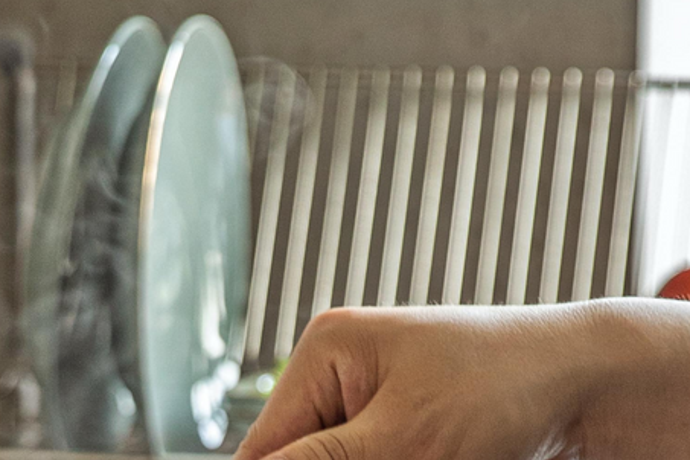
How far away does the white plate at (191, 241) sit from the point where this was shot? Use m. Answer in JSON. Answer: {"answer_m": 1.79}
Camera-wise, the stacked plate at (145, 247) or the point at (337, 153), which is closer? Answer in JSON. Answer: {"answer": "stacked plate at (145, 247)"}
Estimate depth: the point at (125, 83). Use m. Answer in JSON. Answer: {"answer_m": 1.75}
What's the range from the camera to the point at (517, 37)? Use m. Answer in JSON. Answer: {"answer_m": 1.92}
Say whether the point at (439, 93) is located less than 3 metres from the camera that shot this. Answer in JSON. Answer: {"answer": true}
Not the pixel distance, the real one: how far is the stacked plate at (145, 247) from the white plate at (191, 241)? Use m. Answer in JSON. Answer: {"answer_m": 0.13}
